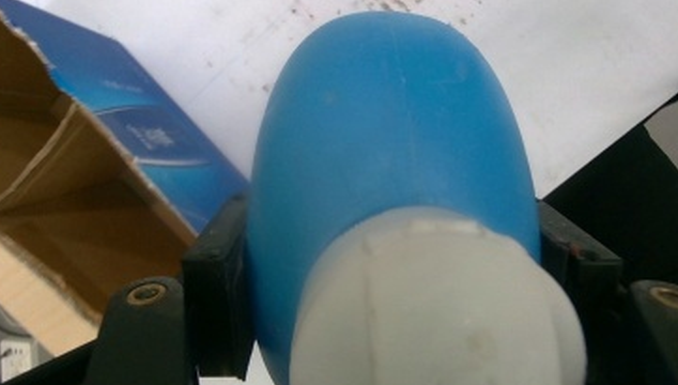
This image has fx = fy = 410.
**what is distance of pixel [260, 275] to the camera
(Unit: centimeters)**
Estimated at 8.2 cm.

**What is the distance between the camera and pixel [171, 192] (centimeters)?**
24.6 cm, roughly.

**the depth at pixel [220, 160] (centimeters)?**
37.2 cm or so.

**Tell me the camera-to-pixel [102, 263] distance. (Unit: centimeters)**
Roughly 29.4 cm from the viewpoint.

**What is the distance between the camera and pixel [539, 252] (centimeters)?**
Maybe 8.6 cm.

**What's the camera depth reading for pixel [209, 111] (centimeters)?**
I'd estimate 38.7 cm.

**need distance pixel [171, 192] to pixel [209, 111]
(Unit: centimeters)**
Straight line: 16.2 cm.

